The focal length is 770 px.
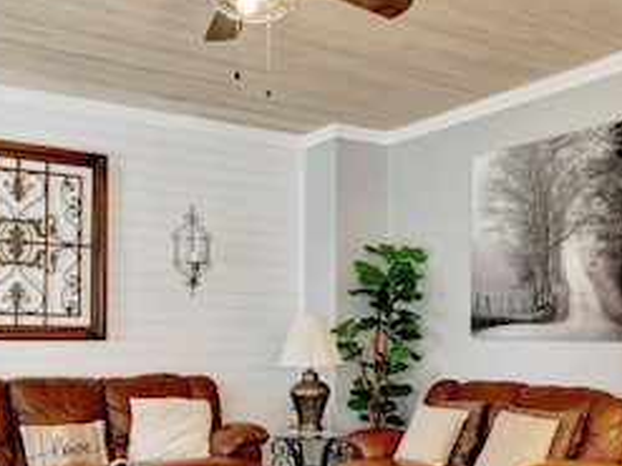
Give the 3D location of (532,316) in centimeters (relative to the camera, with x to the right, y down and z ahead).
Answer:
(145, 55, 495)

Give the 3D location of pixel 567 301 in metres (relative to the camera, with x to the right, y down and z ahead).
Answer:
(1.60, 0.43, 4.71)

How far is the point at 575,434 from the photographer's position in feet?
13.5

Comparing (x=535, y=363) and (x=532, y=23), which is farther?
(x=535, y=363)

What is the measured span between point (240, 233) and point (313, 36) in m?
2.22

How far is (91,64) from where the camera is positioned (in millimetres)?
4796

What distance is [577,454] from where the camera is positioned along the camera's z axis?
408 centimetres

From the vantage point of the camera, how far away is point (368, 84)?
5090 millimetres

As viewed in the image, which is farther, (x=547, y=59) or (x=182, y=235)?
(x=182, y=235)

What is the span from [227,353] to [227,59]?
7.71 feet

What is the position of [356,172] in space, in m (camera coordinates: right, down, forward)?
(0.37, -0.46, 6.20)

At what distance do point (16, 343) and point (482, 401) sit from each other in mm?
3099

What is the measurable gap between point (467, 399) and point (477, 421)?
0.34 metres

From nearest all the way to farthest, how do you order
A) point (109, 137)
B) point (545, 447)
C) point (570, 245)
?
point (545, 447) → point (570, 245) → point (109, 137)

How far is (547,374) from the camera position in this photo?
4.82 meters

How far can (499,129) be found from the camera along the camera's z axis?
5.37 meters

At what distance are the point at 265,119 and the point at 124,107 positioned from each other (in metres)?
1.05

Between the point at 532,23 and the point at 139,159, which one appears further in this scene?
the point at 139,159

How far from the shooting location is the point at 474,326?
5.39 m

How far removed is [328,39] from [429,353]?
263 cm

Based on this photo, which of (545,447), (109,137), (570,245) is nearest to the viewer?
(545,447)

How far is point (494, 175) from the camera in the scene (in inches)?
210

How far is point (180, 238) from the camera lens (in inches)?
230
